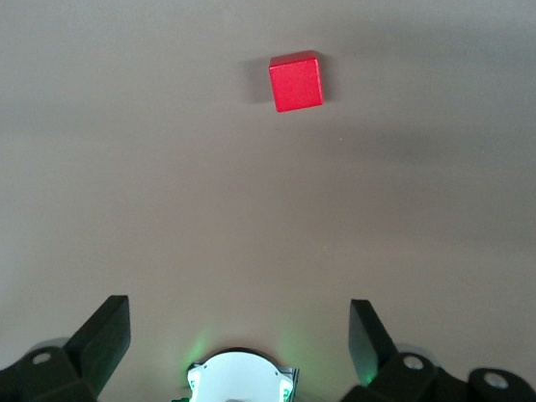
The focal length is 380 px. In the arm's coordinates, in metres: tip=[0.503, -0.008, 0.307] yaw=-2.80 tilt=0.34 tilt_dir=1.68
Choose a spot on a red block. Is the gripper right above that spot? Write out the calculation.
Red block: at (293, 72)
Spot straight below the gripper: (274, 126)
Offset right in the image ≈ 0.023 m
Offset up in the image ≈ 0.070 m
Image right, in the arm's axes = (cos(yaw), sin(yaw)) = (cos(-2.80), sin(-2.80)) = (-0.942, -0.335)
Image up, in the arm's axes = (-sin(yaw), cos(yaw)) = (0.335, -0.942)
Move = offset right × image right + offset up × image up = 0.023 × (-0.942, -0.335) + 0.070 × (0.335, -0.942) = (0.002, -0.074) m
New position = tip + move = (0.503, -0.008) + (0.002, -0.074) = (0.505, -0.082) m
Distance to move = √(0.002² + (-0.074)²) = 0.074 m
Lined up (within 0.02 m)? 0.074 ≥ 0.02, so no
